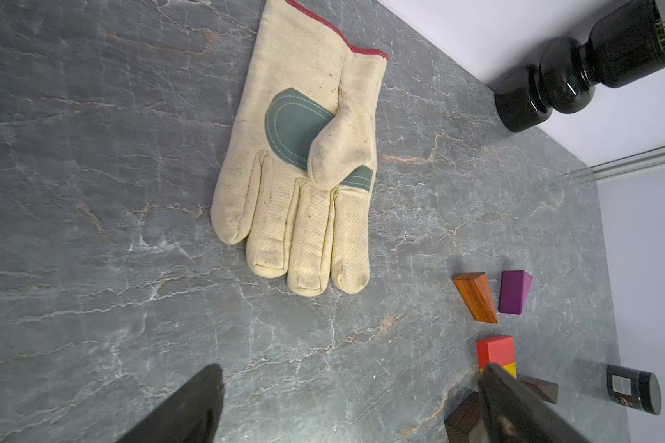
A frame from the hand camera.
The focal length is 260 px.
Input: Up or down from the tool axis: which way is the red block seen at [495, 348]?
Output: down
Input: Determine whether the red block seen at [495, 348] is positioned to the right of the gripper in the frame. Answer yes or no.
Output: Yes.
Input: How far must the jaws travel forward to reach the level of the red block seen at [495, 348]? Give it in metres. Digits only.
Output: 0.169
